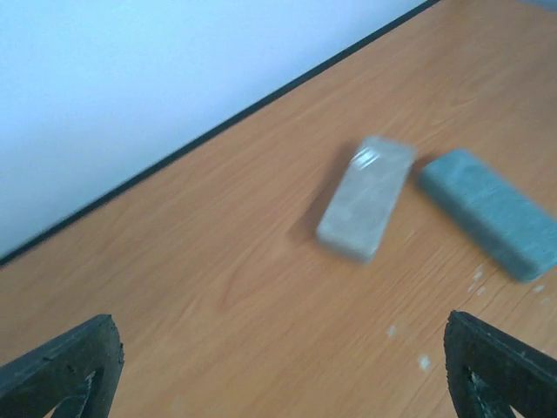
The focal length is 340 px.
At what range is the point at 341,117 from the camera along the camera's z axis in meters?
0.500

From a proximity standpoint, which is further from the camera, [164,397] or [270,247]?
[270,247]

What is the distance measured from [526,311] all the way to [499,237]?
77 millimetres

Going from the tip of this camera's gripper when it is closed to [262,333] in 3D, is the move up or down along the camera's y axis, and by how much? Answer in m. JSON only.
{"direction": "down", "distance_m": 0.088}

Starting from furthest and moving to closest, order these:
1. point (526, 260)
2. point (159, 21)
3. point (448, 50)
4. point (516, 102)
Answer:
point (448, 50) > point (516, 102) > point (159, 21) > point (526, 260)

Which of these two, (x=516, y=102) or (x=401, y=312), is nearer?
(x=401, y=312)

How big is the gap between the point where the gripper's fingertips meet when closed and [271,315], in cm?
26.3

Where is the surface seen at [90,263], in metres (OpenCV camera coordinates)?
(-0.212, 0.061, 0.389)

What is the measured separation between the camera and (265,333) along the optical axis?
13.30 inches

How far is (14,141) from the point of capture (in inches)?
13.83

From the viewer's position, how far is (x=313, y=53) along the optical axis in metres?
0.593

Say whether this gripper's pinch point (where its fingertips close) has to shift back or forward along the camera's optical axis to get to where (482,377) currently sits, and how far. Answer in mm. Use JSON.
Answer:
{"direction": "back", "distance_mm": 18}

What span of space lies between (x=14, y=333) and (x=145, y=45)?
0.339 meters

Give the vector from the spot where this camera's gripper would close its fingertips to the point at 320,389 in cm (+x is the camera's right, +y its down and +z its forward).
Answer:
(4.0, 12.9, 21.4)

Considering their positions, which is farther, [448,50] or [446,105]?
[448,50]

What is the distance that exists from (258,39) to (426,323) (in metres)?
0.427

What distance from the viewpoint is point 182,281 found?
37.2 centimetres

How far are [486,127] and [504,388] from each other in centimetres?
50.1

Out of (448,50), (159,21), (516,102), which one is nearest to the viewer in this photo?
(159,21)

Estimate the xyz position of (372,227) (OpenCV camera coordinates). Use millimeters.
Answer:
(102, 18, 357)

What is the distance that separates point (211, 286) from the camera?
368 millimetres

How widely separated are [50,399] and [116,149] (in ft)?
1.388

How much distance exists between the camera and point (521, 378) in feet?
0.209

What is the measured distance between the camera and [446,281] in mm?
359

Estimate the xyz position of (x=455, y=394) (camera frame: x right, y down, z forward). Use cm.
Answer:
(4.6, 4.7, 8.7)

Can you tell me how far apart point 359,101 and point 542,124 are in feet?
0.840

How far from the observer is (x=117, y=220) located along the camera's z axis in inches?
16.48
